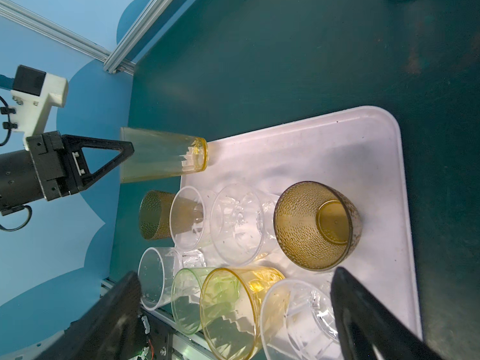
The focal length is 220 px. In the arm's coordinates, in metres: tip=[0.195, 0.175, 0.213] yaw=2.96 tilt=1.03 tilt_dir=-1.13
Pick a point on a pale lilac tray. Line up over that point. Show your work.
Pale lilac tray: pixel (337, 147)
Where the gripper would land: (358, 248)
Offset right in the picture ≈ -0.006 m
Offset up in the picture ≈ 0.110 m
Picture right, in the arm's axes = (cos(yaw), sin(yaw)) = (cos(2.96), sin(2.96)) = (-0.984, 0.181)
Picture up, in the arm's axes = (-sin(yaw), cos(yaw)) = (-0.181, -0.984)
Move = offset right · picture right + offset up · picture up = -0.006 · (-0.984, 0.181) + 0.110 · (-0.181, -0.984) = (-0.014, -0.109) m
Target = tip + move = (0.195, 0.175) + (-0.014, -0.109) = (0.181, 0.066) m
Length of the move = √((-0.014)² + (-0.109)²) = 0.110 m
Already lined up (within 0.02 m)? 0.110 ≥ 0.02, so no
